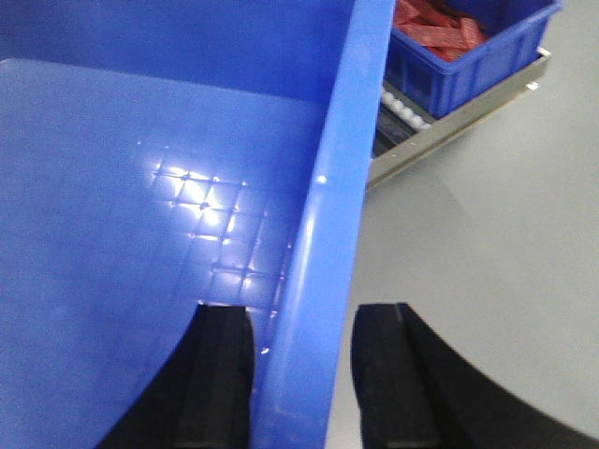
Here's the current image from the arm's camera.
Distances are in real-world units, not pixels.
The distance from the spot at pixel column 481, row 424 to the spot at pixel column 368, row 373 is 1 in.
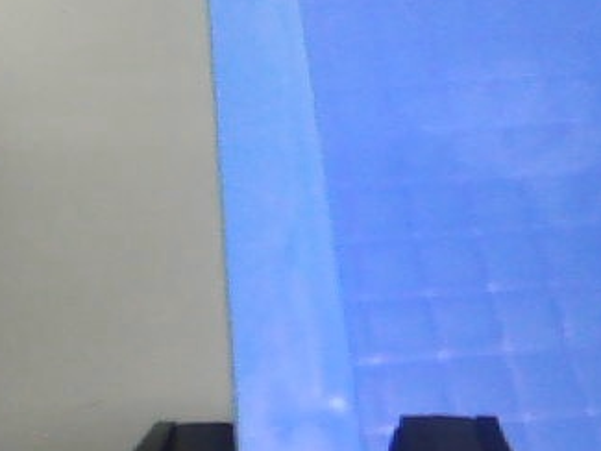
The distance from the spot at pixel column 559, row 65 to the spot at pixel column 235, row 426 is 10 in.
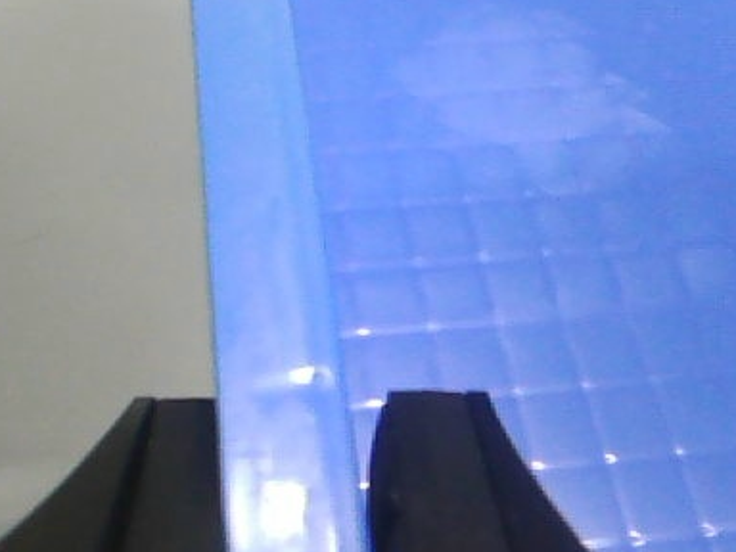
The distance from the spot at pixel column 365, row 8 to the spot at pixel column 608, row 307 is 5 in.
